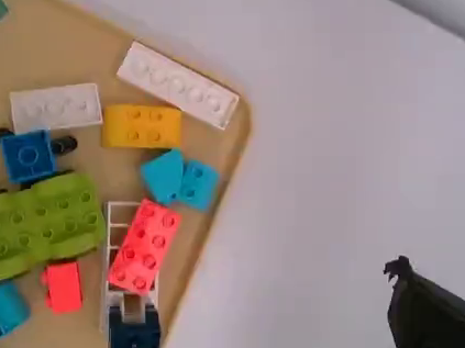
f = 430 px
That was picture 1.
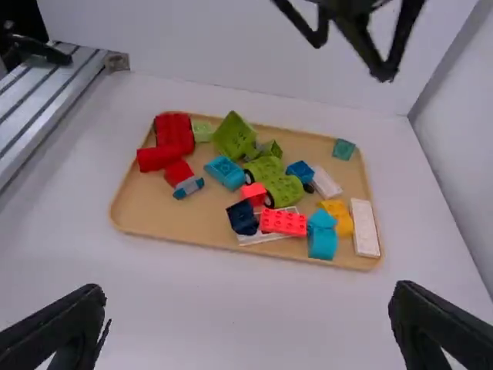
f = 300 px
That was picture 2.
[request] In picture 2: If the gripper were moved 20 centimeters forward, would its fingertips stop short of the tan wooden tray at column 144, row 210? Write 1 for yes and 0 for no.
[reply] 1
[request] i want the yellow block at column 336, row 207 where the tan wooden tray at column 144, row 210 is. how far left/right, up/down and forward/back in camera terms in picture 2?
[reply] 27.4 centimeters left, 0.2 centimeters down and 2.7 centimeters back
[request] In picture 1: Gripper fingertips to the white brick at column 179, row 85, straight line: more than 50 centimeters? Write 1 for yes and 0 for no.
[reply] 0
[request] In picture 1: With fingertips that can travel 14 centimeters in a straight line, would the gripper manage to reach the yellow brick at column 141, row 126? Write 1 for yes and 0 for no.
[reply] 0
